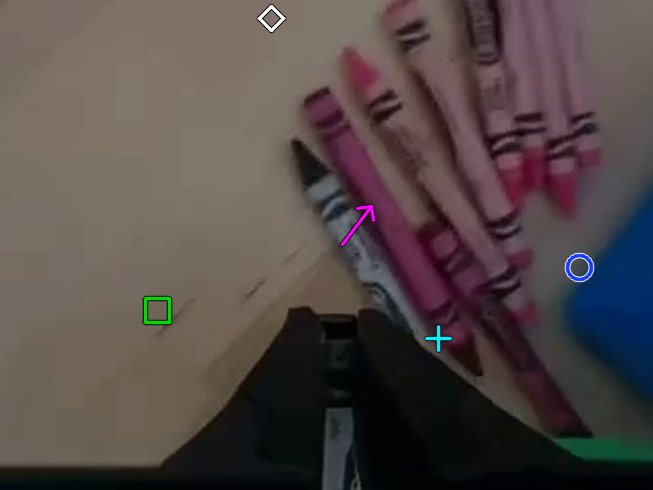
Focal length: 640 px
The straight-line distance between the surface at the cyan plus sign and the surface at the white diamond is 10.2 centimetres.
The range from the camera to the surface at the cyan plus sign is 18.3 centimetres.
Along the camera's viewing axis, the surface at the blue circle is 19.8 centimetres out.
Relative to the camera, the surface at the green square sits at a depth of 16.7 centimetres.
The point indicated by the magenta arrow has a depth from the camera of 17.7 centimetres.
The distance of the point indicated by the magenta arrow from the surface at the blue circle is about 6.9 centimetres.
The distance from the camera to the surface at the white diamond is 17.7 centimetres.
